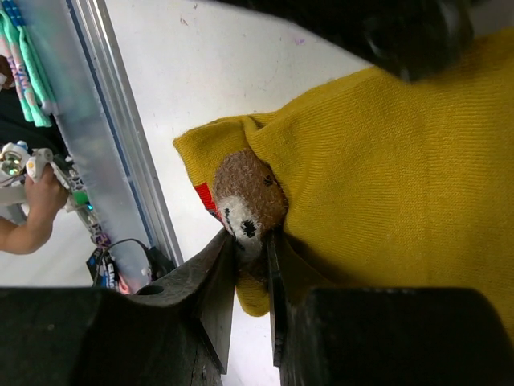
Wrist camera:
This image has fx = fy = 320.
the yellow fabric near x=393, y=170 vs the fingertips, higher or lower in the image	higher
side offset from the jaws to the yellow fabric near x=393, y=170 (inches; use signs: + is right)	1.6
